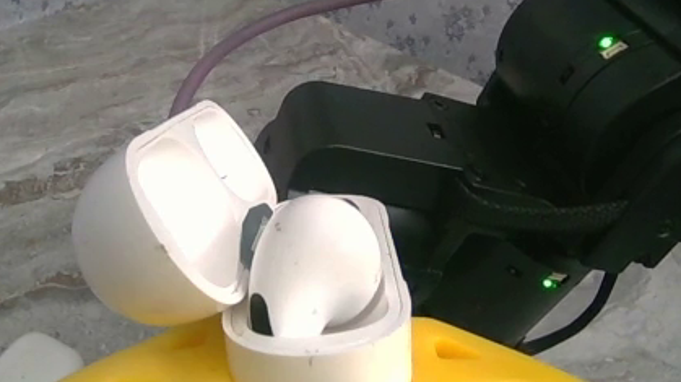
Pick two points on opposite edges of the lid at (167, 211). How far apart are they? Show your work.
Real span ≈ 2.0 cm
Endpoints: (128, 143), (225, 309)
Span in the image = √((225 − 128)² + (309 − 143)²) = 192 px
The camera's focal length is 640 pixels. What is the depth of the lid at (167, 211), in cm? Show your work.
Distance = focal length × real span / span in the image = 640 × 2.0 / 192 = 6.7 cm
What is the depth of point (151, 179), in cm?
6.7
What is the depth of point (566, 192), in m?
0.199
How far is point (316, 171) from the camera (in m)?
0.187
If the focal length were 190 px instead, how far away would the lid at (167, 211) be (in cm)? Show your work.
Distance = focal length × real span / span in the image = 190 × 2.0 / 192 = 2.0 cm
